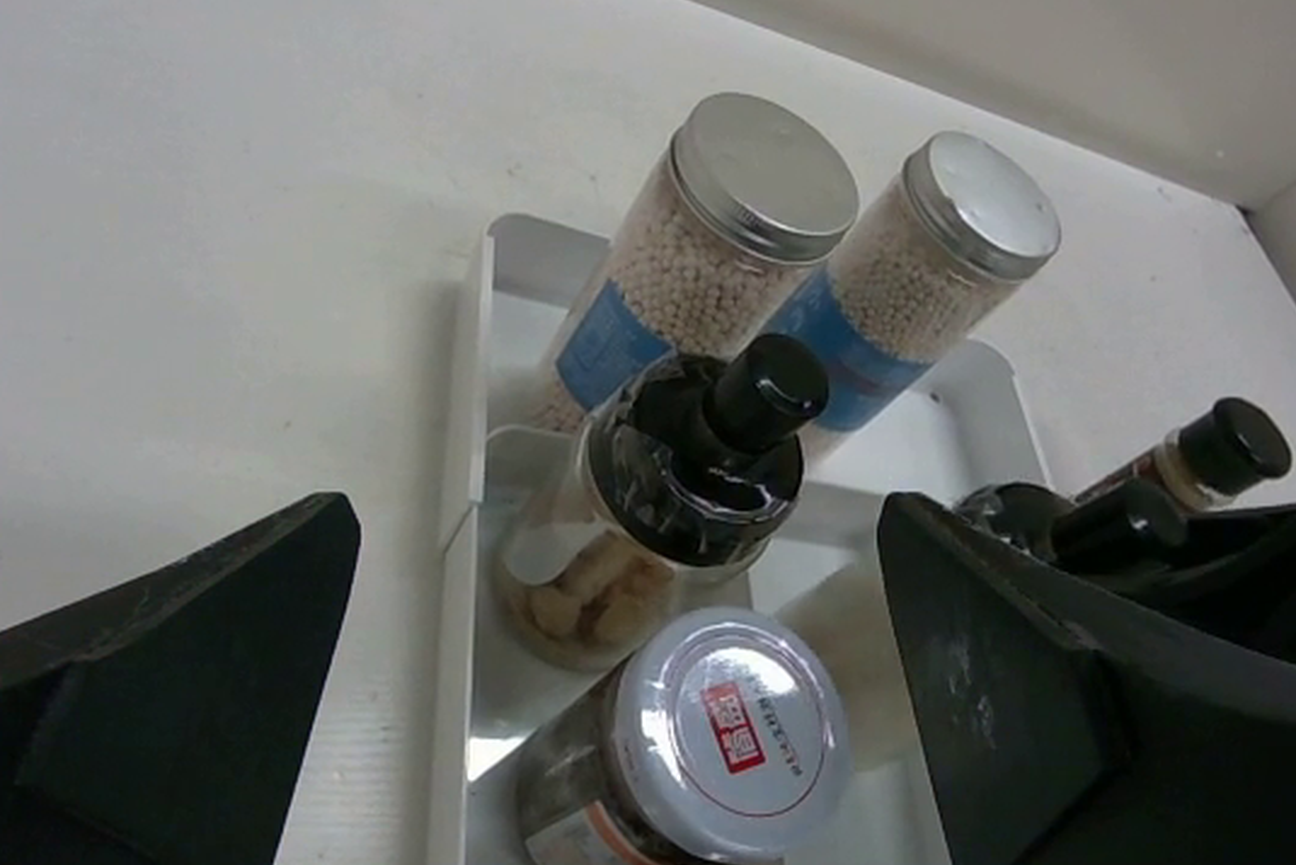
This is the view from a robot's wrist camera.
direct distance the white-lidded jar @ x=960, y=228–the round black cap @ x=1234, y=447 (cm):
18.9
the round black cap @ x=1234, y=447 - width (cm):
4.2
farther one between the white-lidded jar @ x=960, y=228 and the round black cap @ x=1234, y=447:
round black cap
